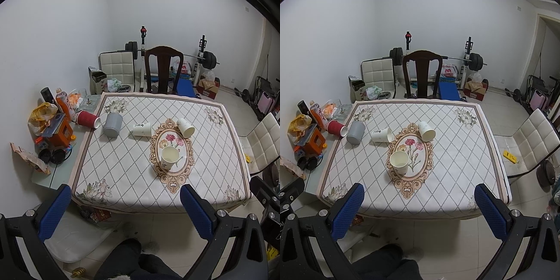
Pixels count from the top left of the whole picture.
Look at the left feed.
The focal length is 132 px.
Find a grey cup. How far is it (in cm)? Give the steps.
Position in the image: (112, 127)
Opposite edges: (108, 137), (117, 112)
Size in pixels = √((117 - 108)² + (137 - 112)²) = 27 px
Real size ≈ 13.3 cm
Depth = focal length · real size / size in pixels = 132 · 13.3 / 27 = 65.0 cm
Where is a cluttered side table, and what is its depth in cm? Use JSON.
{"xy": [63, 173], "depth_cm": 57.7}
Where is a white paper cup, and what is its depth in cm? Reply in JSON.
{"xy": [169, 157], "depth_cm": 48.5}
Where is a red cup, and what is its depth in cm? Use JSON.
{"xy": [87, 119], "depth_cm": 66.4}
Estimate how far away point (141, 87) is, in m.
2.136
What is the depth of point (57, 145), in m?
0.638
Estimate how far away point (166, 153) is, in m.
0.495
